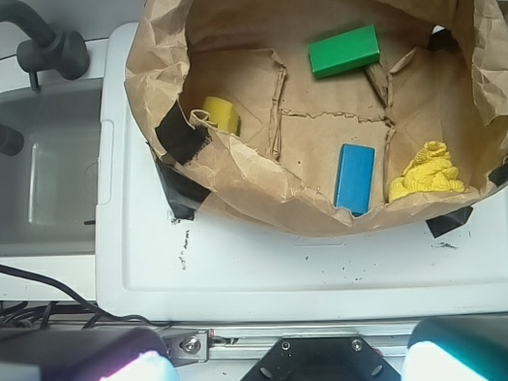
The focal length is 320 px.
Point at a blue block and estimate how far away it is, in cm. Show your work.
Location: (354, 179)
Edge pixels: (336, 178), (371, 182)
Size in the image = sqrt((371 - 336)^2 + (182 - 178)^2) = 35 px
Actual size ≈ 3.1 cm
Distance from the camera = focal length * actual size / size in the image = 320 * 3.1 / 35 = 28.3 cm
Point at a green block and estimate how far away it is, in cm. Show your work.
Location: (354, 48)
Edge pixels: (310, 61), (377, 42)
Size in the image = sqrt((377 - 310)^2 + (61 - 42)^2) = 70 px
Actual size ≈ 6.2 cm
Distance from the camera = focal length * actual size / size in the image = 320 * 6.2 / 70 = 28.3 cm
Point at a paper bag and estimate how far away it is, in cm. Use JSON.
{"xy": [238, 50], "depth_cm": 30.7}
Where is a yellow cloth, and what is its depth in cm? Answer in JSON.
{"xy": [432, 172], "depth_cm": 25.3}
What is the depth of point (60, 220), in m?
0.304
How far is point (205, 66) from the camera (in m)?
0.309
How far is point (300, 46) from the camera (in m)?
0.311
